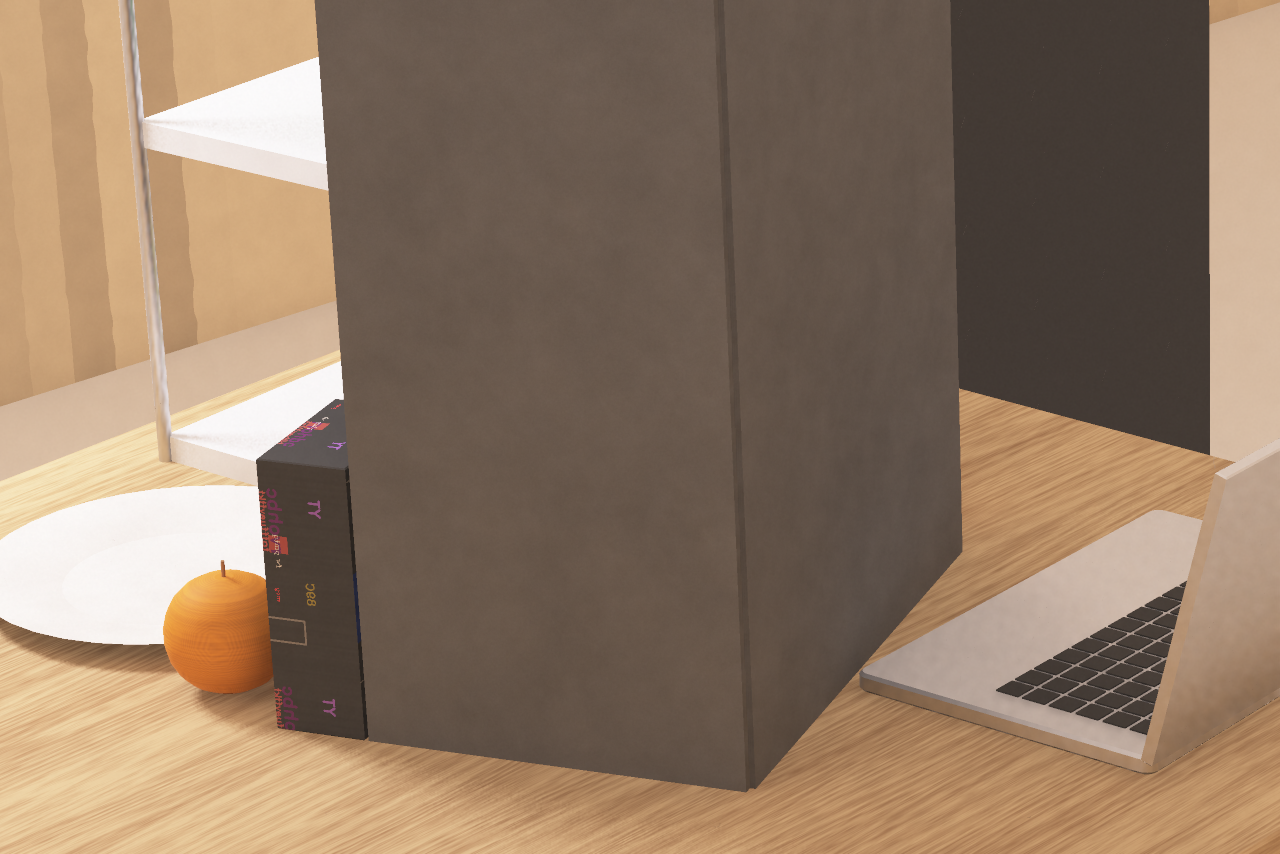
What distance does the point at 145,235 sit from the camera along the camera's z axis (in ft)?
10.217

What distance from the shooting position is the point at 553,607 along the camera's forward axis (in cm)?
265.2

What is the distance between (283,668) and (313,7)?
3.211 meters

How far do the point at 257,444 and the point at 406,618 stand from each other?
1.576 ft

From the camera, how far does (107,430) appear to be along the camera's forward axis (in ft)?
18.404

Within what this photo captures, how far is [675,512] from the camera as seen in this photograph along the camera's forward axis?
102.31 inches

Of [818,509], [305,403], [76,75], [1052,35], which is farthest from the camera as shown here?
[76,75]

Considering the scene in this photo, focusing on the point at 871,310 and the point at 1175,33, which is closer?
the point at 871,310

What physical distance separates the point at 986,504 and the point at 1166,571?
7.22 inches

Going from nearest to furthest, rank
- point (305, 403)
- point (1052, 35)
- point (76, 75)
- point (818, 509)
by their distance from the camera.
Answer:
1. point (818, 509)
2. point (305, 403)
3. point (1052, 35)
4. point (76, 75)

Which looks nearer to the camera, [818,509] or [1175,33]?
[818,509]

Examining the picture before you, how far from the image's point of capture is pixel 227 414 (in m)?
3.203

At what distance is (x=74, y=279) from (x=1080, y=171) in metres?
1.570

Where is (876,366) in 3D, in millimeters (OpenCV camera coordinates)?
(141, -36, 2772)

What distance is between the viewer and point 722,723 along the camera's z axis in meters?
2.635

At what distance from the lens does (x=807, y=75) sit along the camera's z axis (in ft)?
8.573

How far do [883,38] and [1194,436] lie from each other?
7.317 feet

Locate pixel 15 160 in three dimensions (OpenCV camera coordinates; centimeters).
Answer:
(-75.5, -32.2, 562.9)

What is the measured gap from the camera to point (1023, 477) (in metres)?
3.075

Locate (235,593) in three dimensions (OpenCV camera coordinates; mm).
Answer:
(-241, 99, 2776)

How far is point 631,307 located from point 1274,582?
407mm

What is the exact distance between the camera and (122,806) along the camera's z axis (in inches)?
104.96
